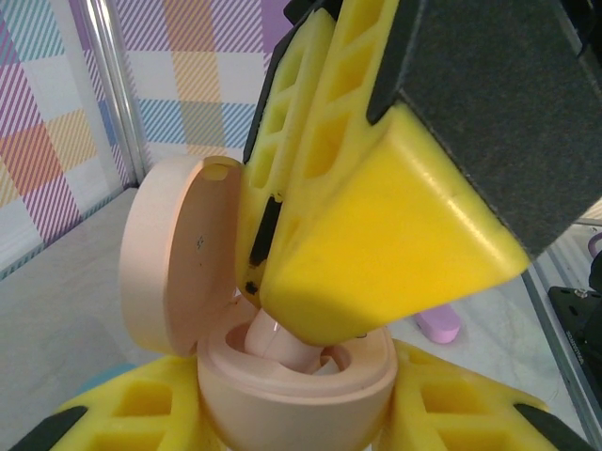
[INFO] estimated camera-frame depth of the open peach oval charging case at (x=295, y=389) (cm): 5.6
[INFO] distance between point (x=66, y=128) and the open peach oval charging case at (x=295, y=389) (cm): 71.9
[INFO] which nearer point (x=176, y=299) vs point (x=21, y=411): point (x=176, y=299)
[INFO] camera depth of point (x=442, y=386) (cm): 6.7
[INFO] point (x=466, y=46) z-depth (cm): 4.5
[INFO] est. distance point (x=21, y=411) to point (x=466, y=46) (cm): 46.2
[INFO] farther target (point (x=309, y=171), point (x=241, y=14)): point (x=241, y=14)
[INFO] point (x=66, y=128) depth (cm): 62.6
